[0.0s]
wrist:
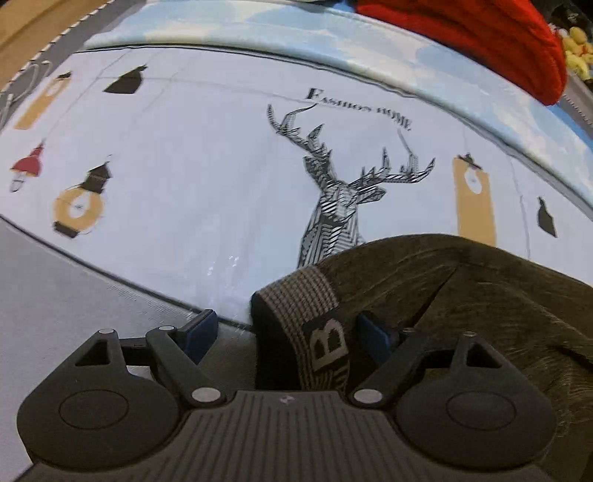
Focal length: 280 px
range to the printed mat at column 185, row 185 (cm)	21
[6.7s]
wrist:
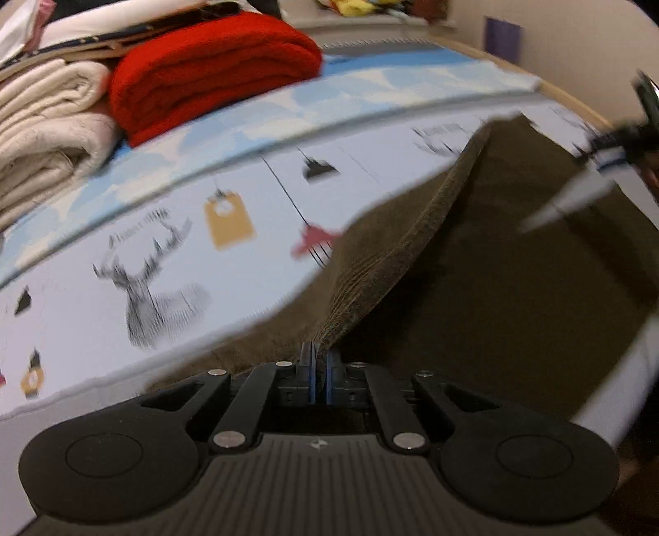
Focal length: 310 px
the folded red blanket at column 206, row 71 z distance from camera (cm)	58
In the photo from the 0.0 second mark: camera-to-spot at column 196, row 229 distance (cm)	20
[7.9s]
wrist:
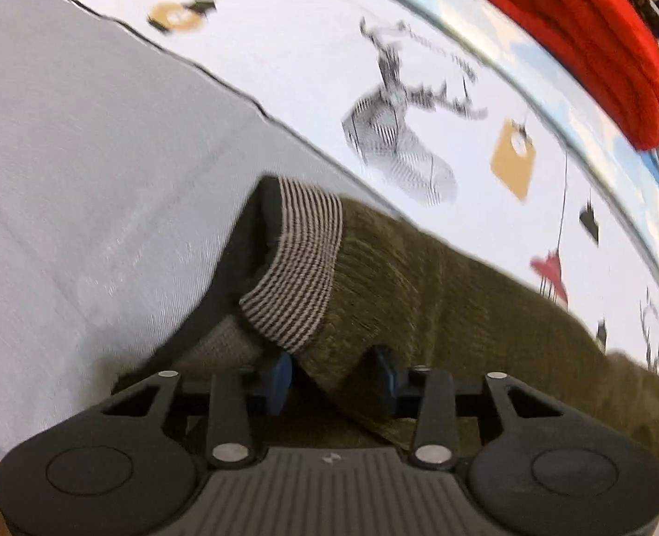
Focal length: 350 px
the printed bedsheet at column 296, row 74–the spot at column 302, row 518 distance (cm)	32
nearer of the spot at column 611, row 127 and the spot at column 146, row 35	spot at column 146, row 35
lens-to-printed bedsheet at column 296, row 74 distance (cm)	28
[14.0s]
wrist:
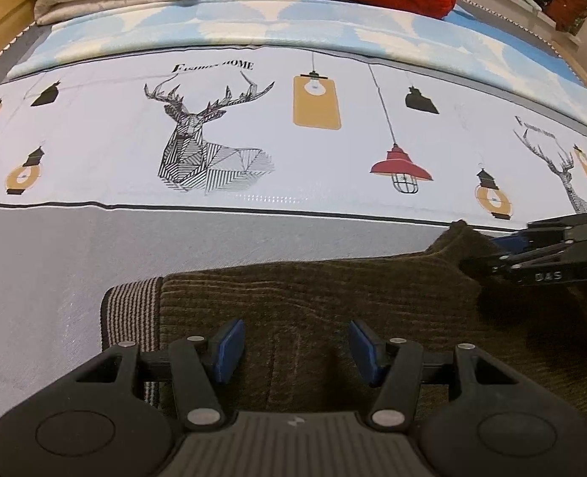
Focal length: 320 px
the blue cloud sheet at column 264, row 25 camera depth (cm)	49
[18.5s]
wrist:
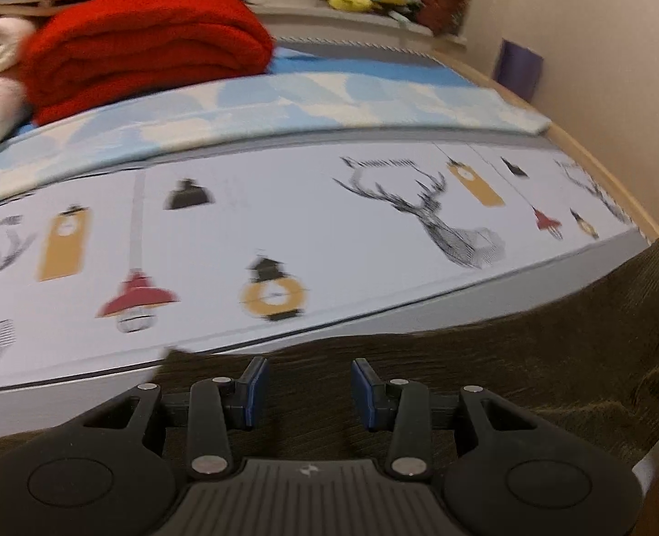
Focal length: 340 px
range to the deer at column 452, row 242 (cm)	41
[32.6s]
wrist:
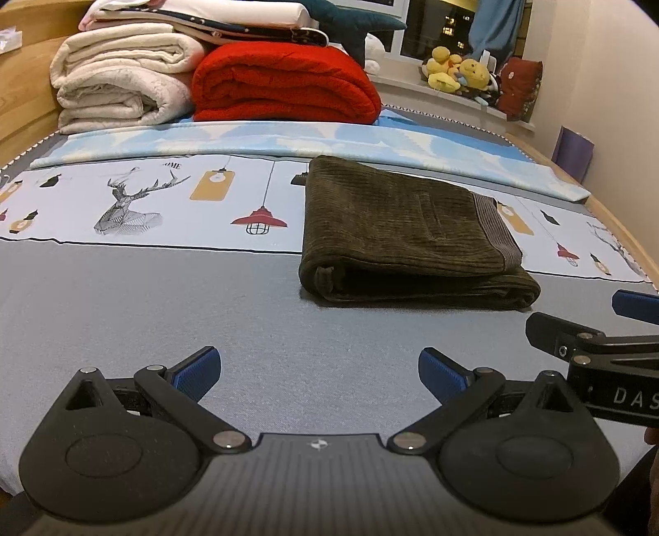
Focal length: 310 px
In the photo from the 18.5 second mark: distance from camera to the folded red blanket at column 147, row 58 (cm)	53
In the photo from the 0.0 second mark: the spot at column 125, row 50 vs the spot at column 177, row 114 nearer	spot at column 177, row 114
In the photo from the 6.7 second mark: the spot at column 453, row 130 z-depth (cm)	56
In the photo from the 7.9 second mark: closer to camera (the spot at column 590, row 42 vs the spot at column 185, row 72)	spot at column 185, row 72
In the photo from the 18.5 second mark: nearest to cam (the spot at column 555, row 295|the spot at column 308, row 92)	spot at column 555, row 295
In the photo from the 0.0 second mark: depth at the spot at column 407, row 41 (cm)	38
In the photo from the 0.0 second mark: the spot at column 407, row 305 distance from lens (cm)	16
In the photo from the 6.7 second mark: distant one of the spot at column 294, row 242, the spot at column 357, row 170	spot at column 357, row 170
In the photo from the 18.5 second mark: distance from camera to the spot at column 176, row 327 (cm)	28
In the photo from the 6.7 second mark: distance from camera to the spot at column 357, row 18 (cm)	101
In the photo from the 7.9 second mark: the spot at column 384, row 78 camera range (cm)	31
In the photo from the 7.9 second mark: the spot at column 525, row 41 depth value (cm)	50
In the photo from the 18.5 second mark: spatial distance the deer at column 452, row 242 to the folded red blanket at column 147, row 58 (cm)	67
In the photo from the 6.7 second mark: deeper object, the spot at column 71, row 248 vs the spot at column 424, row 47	spot at column 424, row 47
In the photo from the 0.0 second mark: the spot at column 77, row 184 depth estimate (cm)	20
